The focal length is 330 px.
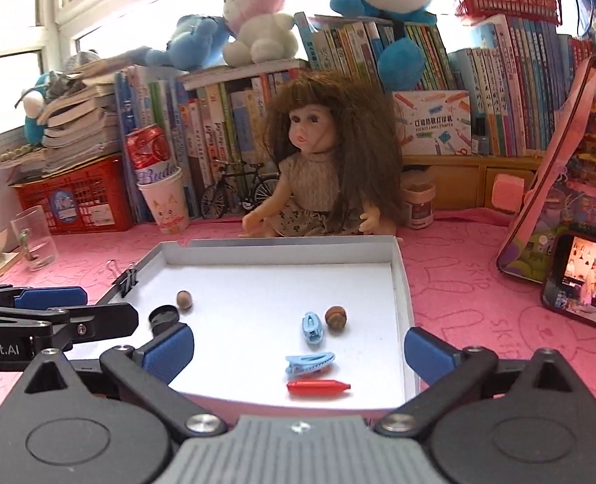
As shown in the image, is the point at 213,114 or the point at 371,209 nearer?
the point at 371,209

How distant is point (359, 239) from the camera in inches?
14.67

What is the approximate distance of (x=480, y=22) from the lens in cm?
39.9

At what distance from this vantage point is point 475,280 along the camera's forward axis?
32.4cm

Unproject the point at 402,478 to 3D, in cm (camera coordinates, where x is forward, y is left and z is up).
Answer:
(4.0, -1.6, -3.6)

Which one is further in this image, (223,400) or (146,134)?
(146,134)

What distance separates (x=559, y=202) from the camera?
25.7 cm

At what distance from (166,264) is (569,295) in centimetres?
48.0

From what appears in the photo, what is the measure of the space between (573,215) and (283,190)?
36.9cm

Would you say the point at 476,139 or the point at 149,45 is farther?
the point at 149,45

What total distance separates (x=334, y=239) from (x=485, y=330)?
0.193 m

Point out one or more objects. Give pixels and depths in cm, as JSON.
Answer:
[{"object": "doll", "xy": [328, 158], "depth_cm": 41.4}, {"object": "red pen cap", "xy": [318, 386], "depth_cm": 22.4}]

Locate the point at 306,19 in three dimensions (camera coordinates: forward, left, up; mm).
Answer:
(450, -12, 357)

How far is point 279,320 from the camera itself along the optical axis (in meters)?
0.309

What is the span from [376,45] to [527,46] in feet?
0.831

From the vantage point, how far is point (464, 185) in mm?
456

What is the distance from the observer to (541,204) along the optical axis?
0.266m

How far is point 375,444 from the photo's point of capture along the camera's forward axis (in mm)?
49
